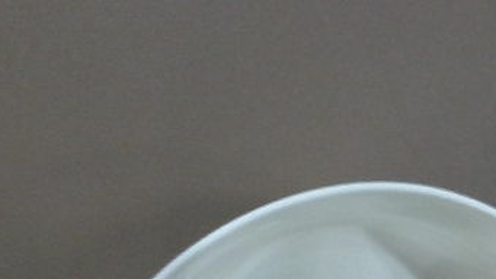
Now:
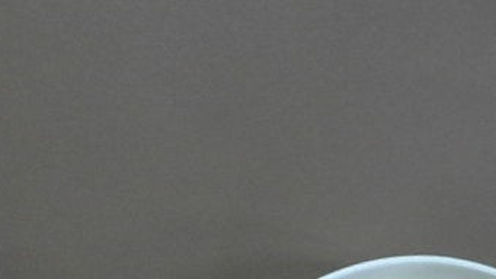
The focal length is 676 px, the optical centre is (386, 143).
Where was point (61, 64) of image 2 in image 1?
out of view
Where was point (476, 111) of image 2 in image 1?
[445, 27]
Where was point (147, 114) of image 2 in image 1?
[60, 25]
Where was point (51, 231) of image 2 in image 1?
out of view
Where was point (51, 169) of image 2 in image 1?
out of view
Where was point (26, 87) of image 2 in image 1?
out of view
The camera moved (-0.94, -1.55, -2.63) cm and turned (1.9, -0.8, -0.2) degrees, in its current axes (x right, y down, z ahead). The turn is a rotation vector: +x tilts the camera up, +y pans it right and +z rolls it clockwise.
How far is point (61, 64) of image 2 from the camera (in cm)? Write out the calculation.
Match in image 1: out of view, so can't triangulate
Depth by eye ≈ 19.4 cm
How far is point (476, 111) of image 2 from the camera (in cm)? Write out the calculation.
Match in image 1: (445, 27)
Lens distortion: small
With the camera's turn undone = (445, 27) rotated by (-1.9, 0.8, 0.2) degrees = (455, 50)
Shift in y = 50 − 111 = -61 px
Pixels from centre = 50 − 143 = -93 px
Depth = (focal length × move down − pixels from centre × move ahead) / shift = (676 × (-1.55) − (-93) × (-2.63)) / (-61) = (-1047.8 − 244.59) / (-61) = -1292.39 / (-61) = 21.2 cm
